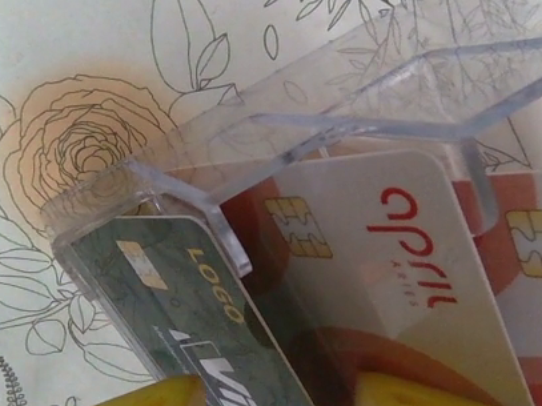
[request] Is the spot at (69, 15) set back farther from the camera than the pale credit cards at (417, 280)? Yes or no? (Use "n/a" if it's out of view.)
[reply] Yes.
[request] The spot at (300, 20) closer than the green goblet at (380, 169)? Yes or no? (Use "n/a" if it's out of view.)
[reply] n/a
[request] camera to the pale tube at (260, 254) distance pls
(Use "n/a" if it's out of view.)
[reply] n/a
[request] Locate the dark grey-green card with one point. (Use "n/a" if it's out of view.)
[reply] (223, 338)
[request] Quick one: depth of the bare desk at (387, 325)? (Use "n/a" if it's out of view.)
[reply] n/a
